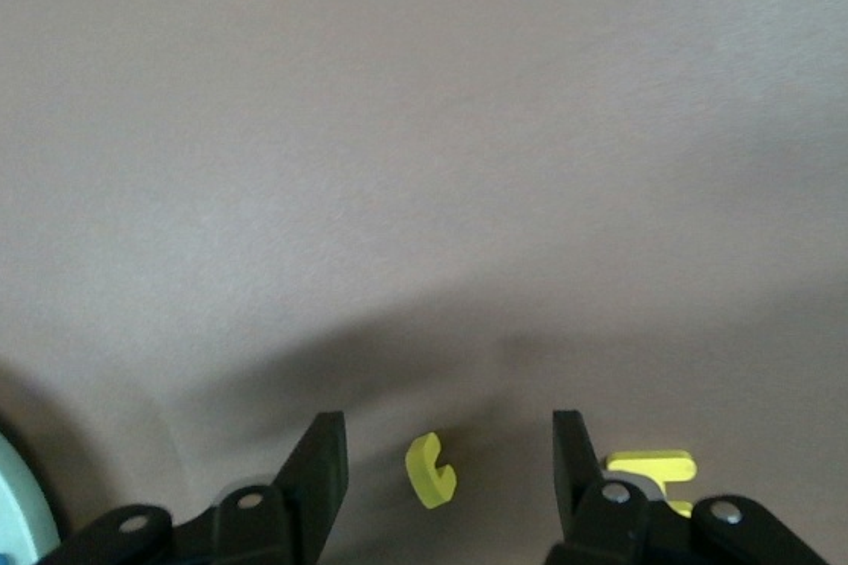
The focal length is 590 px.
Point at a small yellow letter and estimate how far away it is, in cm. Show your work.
Position in the image: (428, 469)
Edge pixels: (414, 440), (445, 503)
Size in the image = sqrt((445 - 414)^2 + (503 - 440)^2) = 70 px
Physical size ≈ 2.6 cm
Depth = focal length * physical size / size in the image = 590 * 2.6 / 70 = 21.9 cm
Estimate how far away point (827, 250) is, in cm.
21.4
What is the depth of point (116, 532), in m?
0.101
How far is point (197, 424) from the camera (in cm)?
25.4
